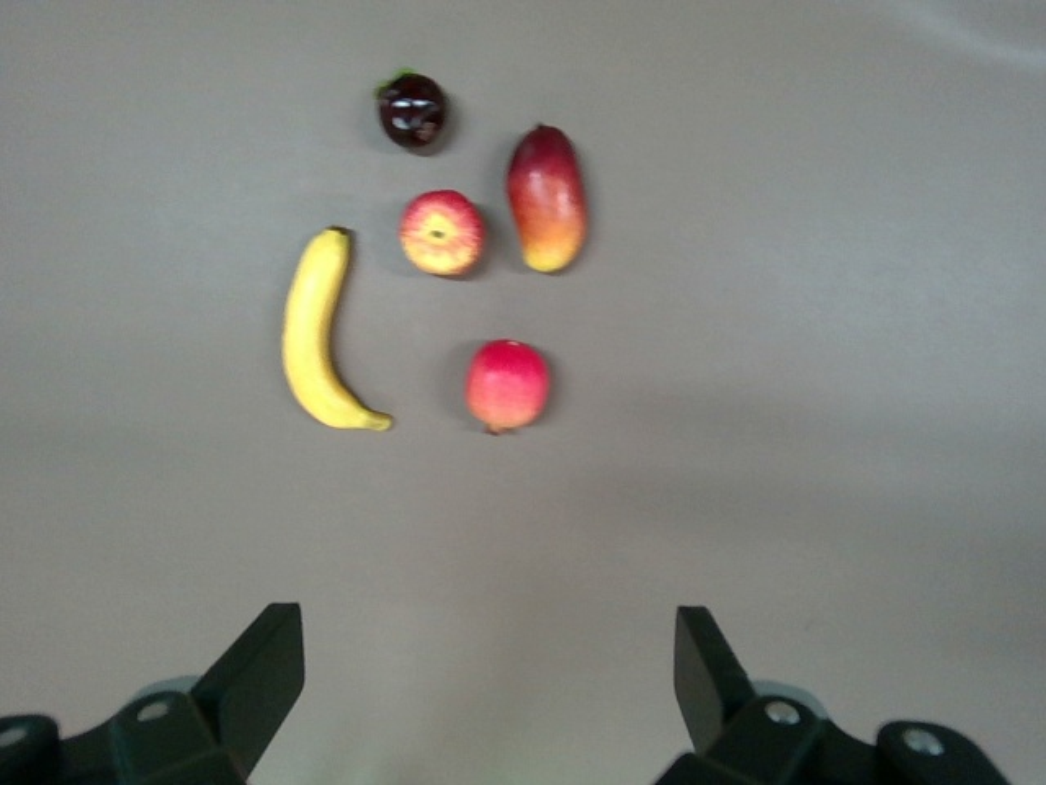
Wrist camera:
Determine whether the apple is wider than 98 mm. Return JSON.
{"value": false}
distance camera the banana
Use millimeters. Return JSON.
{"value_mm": 580}
